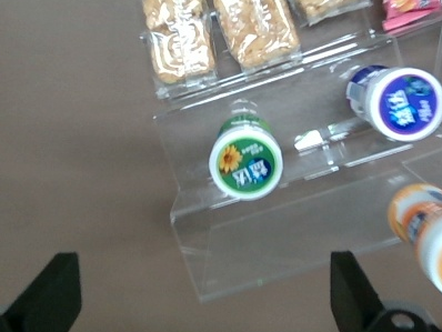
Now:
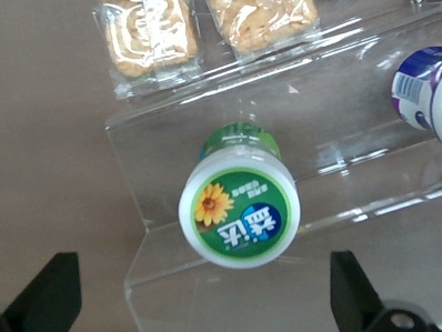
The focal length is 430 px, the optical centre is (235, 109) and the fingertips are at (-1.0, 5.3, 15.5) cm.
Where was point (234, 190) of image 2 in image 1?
[242, 149]
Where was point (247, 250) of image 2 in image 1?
[250, 187]
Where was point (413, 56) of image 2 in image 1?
[361, 71]
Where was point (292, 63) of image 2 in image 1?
[281, 75]
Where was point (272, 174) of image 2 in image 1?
[266, 141]
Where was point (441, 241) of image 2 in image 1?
[373, 188]
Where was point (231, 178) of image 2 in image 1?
[241, 142]
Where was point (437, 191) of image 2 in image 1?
[371, 157]
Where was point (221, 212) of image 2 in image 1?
[235, 163]
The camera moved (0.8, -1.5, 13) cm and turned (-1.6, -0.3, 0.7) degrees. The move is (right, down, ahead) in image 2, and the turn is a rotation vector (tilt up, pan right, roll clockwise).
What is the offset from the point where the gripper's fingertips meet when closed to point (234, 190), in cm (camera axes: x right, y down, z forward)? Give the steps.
Same point in image 1: (242, 149)
Lens distortion: small
Corrected for the turn = (242, 149) rotated by (1.6, 0.3, -0.7) degrees = (245, 137)
Disparity in y = 137 − 190 = -53 px
Pixels from centre = 137 − 109 = 28 px
Depth = (focal length × move down − pixels from centre × move ahead) ÷ disparity = (430 × (-1.5) − 28 × 13) ÷ (-53) = (-645 − 364) ÷ (-53) = -1009 ÷ (-53) = 19.0 cm
Right of the camera = (x − centre x) × depth ÷ focal length = (234 − 235) × 19.0 ÷ 430 = 0.0 cm
Down from the camera = (y − centre y) × depth ÷ focal length = (190 − 109) × 19.0 ÷ 430 = 3.6 cm
From the fingertips = (right, down, depth) − fingertips = (0.0, 3.6, 19.0) − (-1.0, 5.3, 15.5) = (1.0, -1.7, 3.5) cm
If I closed now, would that point be between the fingertips? no
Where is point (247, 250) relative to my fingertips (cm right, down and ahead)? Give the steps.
Same point in image 1: (250, 187)
Lens distortion: small
Corrected for the turn = (250, 187) rotated by (1.6, 0.3, -0.7) degrees = (253, 174)
Disparity in y = 174 − 250 = -76 px
Pixels from centre = 174 − 109 = 65 px
Depth = (focal length × move down − pixels from centre × move ahead) ÷ disparity = (430 × (-1.5) − 65 × 13) ÷ (-76) = (-645 − 845) ÷ (-76) = -1490 ÷ (-76) = 19.6 cm
Right of the camera = (x − centre x) × depth ÷ focal length = (247 − 235) × 19.6 ÷ 430 = 0.5 cm
Down from the camera = (y − centre y) × depth ÷ focal length = (250 − 109) × 19.6 ÷ 430 = 6.4 cm
From the fingertips = (right, down, depth) − fingertips = (0.5, 6.4, 19.6) − (-1.0, 5.3, 15.5) = (1.5, 1.1, 4.1) cm
If I closed now, would that point be between the fingertips? no
